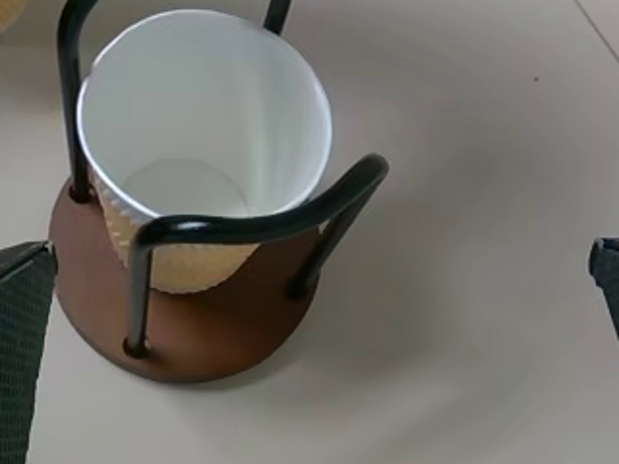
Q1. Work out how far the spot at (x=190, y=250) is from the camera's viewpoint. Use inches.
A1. 8.7

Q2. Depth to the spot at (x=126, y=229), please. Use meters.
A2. 0.232

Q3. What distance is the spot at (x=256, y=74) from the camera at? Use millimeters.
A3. 245

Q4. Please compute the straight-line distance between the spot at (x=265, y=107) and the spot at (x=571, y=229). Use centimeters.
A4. 16.6

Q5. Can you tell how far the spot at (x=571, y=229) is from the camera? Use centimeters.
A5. 35.1

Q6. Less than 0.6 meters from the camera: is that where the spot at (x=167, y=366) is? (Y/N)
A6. Y

